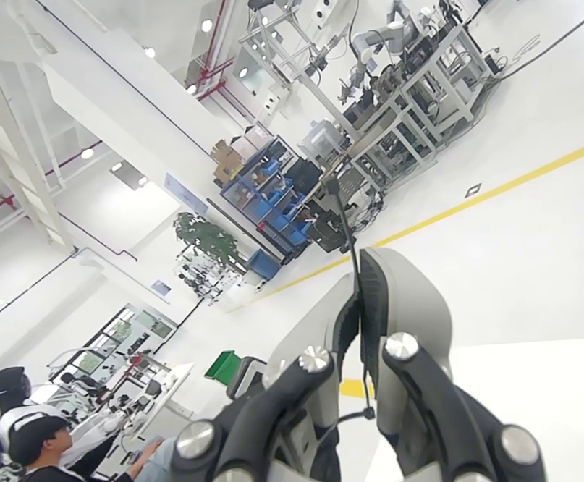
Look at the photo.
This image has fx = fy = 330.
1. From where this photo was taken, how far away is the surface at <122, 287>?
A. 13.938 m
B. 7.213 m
B
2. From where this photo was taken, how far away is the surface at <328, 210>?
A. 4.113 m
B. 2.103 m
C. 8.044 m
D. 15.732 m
A
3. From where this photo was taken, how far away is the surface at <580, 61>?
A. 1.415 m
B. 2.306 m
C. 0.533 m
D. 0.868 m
B
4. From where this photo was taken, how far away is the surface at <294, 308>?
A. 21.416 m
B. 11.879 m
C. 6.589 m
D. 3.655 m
D
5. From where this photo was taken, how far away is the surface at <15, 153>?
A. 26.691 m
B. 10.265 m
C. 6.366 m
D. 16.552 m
C
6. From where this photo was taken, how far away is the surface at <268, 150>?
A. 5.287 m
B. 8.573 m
A
